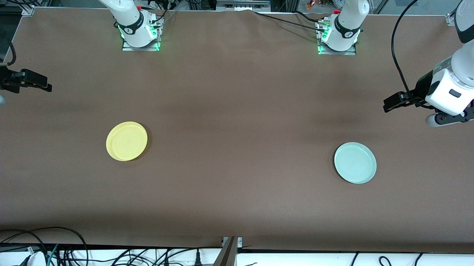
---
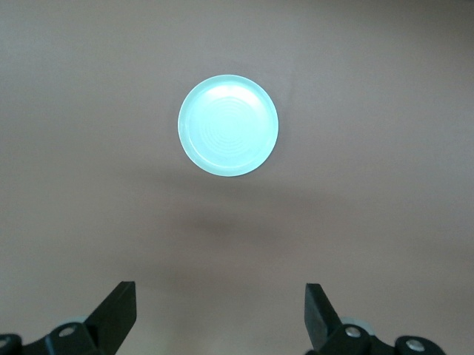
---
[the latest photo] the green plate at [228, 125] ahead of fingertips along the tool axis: 389 millimetres
